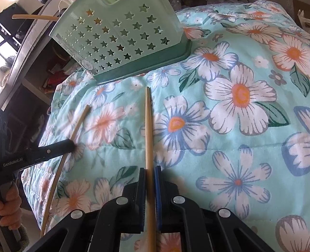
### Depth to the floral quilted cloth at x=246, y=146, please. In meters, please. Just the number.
0.091

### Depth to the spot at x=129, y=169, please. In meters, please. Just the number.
0.132

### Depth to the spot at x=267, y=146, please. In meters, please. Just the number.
0.081

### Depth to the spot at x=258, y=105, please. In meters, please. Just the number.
0.095

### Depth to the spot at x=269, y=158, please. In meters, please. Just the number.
0.077

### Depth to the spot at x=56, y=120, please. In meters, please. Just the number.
0.262

